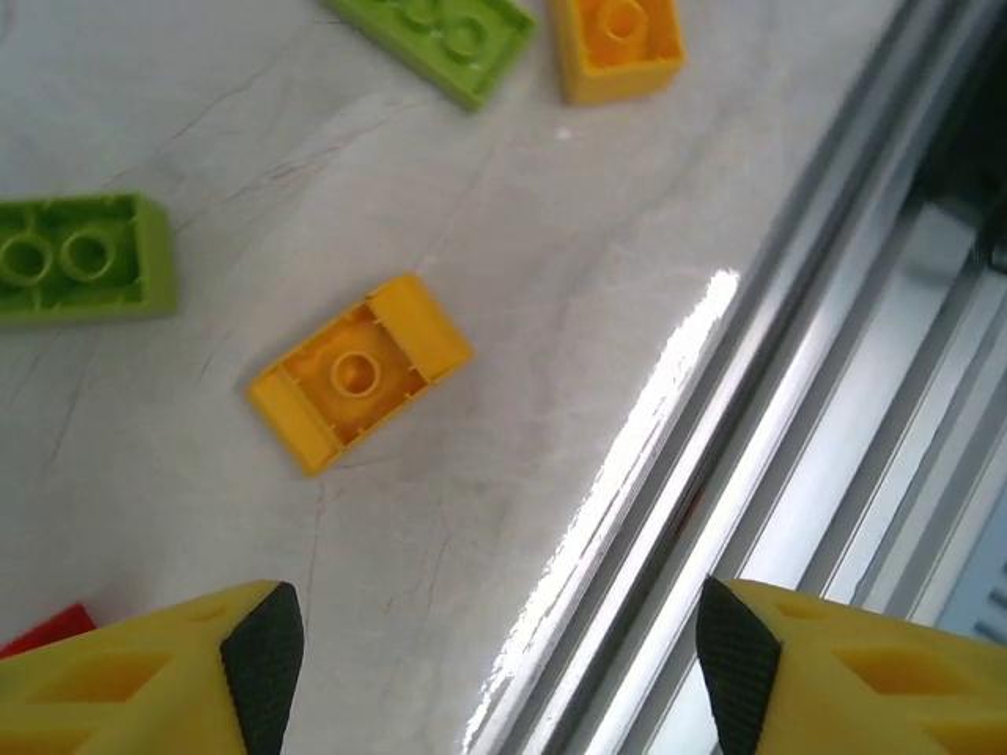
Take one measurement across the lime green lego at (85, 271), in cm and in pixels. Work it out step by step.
Real size ≈ 3.3 cm
Endpoints: (82, 197), (88, 318)
Size in pixels = √((88 - 82)² + (318 - 197)²) = 121 px
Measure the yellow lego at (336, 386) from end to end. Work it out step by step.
Real size ≈ 5.7 cm
Endpoints: (277, 431), (441, 309)
Size in pixels = √((441 - 277)² + (431 - 309)²) = 204 px
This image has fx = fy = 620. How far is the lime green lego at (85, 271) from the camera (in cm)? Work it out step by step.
Depth = focal length × real size / size in pixels = 620 × 3.3 / 121 = 16.9 cm
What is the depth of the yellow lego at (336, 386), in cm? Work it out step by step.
Depth = focal length × real size / size in pixels = 620 × 5.7 / 204 = 17.3 cm
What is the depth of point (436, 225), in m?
0.20
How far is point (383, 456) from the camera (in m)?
0.19
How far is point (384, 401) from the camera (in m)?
0.17
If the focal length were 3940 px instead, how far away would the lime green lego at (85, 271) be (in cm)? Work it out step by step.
Depth = focal length × real size / size in pixels = 3940 × 3.3 / 121 = 107.5 cm
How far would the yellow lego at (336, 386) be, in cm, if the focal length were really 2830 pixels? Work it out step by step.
Depth = focal length × real size / size in pixels = 2830 × 5.7 / 204 = 79.1 cm
